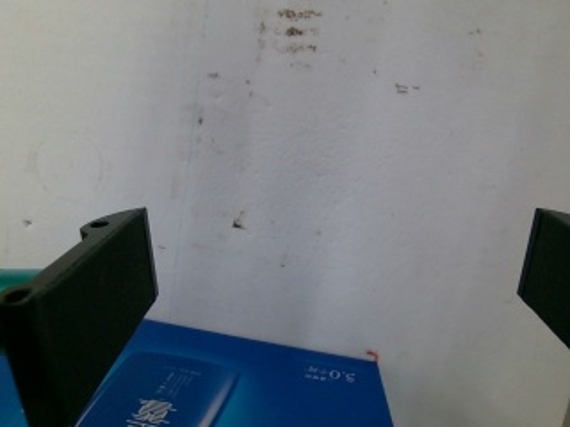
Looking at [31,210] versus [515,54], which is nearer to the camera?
[515,54]

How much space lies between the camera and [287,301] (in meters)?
0.277

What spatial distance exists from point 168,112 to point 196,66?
0.037 metres

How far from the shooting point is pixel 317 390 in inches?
9.17

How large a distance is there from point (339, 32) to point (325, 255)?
0.150m

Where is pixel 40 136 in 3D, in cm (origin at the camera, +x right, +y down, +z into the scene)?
(-17.3, -5.5, 28.0)

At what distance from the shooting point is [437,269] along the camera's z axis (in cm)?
26.5

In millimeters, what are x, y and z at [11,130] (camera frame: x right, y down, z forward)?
(-193, -59, 281)

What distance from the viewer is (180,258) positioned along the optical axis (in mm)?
281

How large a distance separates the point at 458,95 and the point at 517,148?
0.054 metres

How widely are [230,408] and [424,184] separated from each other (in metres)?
0.184

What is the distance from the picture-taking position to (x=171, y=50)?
264 mm

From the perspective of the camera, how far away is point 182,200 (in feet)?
0.904

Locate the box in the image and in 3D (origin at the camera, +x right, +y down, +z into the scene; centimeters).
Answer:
(237,388), at (-2.7, 10.2, 22.6)

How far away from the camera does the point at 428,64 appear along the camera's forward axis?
0.820 ft

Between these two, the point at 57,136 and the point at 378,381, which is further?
the point at 57,136

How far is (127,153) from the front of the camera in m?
0.275
